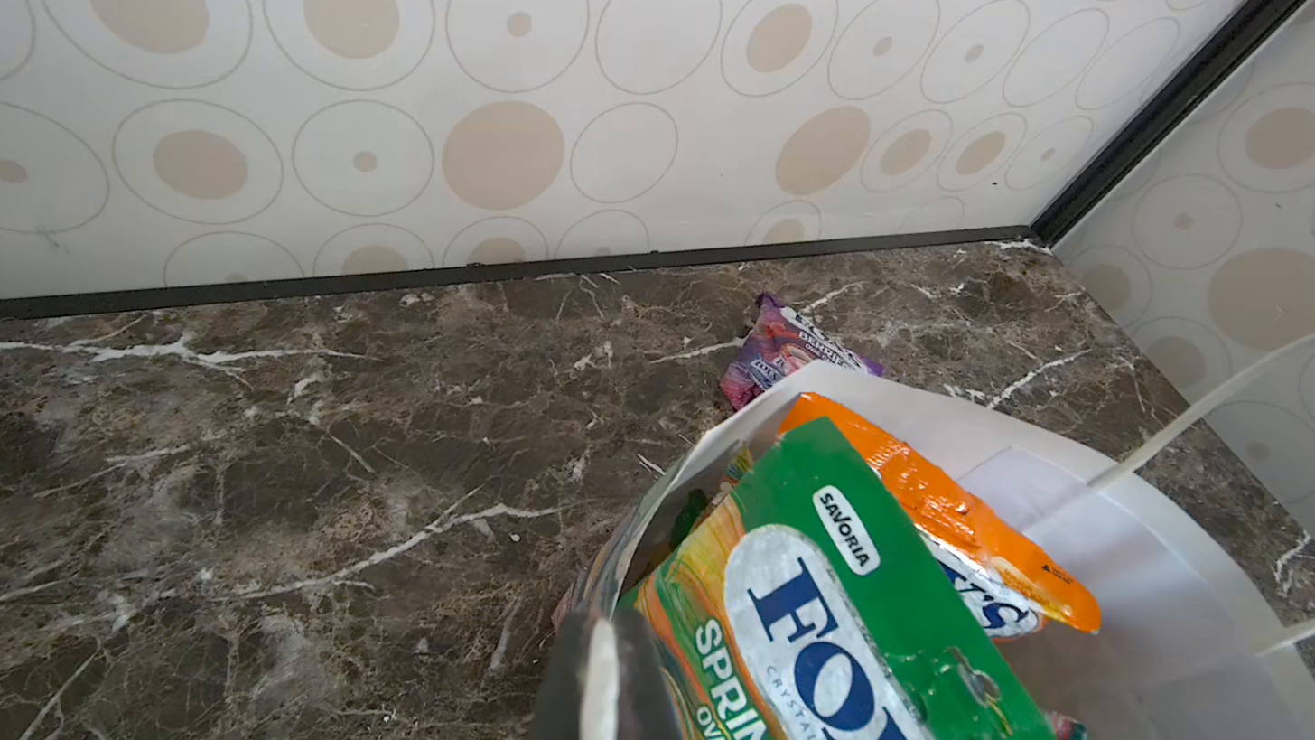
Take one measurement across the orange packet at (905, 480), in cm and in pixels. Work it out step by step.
Real size ≈ 13.4 cm
Edge pixels: (795, 404), (1101, 617)
Apparent size = √((1101 - 795)² + (617 - 404)²) = 373 px
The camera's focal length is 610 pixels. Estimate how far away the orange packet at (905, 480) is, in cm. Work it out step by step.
Depth = focal length · real size / apparent size = 610 · 13.4 / 373 = 21.9 cm
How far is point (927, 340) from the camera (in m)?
0.634
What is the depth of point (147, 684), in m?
0.332
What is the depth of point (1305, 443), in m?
0.633
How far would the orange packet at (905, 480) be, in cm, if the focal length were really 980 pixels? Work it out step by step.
Depth = focal length · real size / apparent size = 980 · 13.4 / 373 = 35.2 cm
